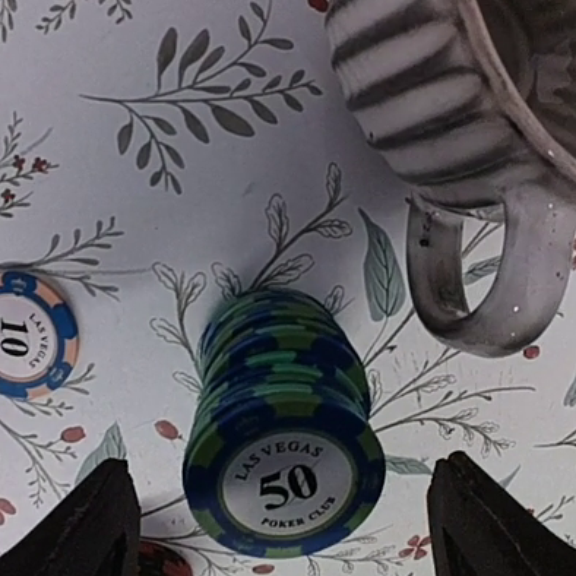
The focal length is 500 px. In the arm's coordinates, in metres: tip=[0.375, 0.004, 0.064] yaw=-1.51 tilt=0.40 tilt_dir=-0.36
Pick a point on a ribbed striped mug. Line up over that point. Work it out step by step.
Ribbed striped mug: pixel (527, 32)
Going straight down, the gripper lands at: (284, 482)
Offset right in the picture ≈ 0.094 m
Offset up in the picture ≈ 0.111 m
Picture right, in the arm's axes = (cos(yaw), sin(yaw)) = (cos(-1.51), sin(-1.51)) = (0.061, -0.998)
Picture up, in the arm's axes = (-sin(yaw), cos(yaw)) = (0.998, 0.061)
Move = offset right × picture right + offset up × picture up = 0.094 × (0.061, -0.998) + 0.111 × (0.998, 0.061) = (0.117, -0.087) m
New position = tip + move = (0.375, 0.004) + (0.117, -0.087) = (0.492, -0.083) m
Length of the move = √(0.117² + (-0.087)²) = 0.146 m
Lined up before the move (within 0.02 m)? 0.146 ≥ 0.02, so no
